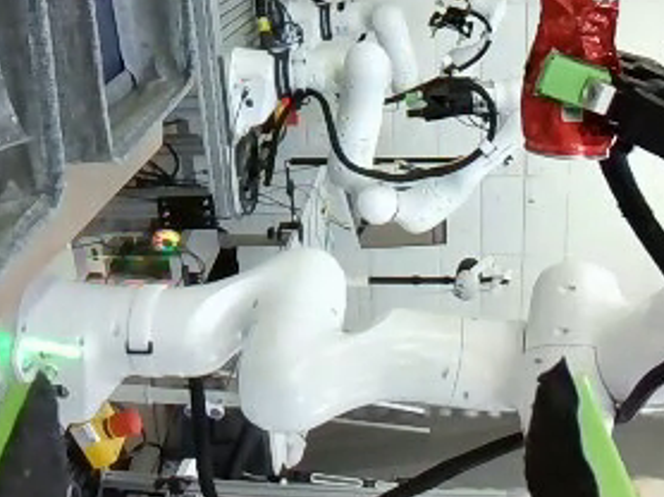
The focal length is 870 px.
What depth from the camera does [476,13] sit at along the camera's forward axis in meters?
2.879

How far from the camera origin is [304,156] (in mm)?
2672

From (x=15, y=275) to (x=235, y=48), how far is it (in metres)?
1.456

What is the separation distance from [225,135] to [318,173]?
77.3 cm

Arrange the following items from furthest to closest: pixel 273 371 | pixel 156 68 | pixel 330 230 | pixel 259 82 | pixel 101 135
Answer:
pixel 330 230
pixel 259 82
pixel 156 68
pixel 273 371
pixel 101 135

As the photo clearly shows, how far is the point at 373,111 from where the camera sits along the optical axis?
2.065 metres

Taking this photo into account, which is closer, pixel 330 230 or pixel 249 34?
pixel 249 34

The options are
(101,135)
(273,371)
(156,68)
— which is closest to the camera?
(101,135)

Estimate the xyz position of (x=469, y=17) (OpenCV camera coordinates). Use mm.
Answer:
(472, -766, 2828)

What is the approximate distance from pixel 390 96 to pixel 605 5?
6.041ft

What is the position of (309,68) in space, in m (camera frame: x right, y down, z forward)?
(-0.054, -0.453, 2.157)

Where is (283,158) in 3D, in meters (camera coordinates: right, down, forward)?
(-0.148, -0.273, 2.640)

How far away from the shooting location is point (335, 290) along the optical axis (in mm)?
1047

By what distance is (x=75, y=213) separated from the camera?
88.4cm

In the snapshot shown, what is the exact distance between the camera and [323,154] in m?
2.681

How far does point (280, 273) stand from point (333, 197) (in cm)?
203.5

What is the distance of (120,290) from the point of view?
3.434 ft

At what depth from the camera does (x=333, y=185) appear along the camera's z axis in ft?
9.577

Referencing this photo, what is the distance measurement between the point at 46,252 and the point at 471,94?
1386 mm

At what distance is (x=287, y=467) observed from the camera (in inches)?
96.82

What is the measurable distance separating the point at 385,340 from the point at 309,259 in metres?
0.161

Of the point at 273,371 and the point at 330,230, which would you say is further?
the point at 330,230

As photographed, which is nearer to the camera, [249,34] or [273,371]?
[273,371]
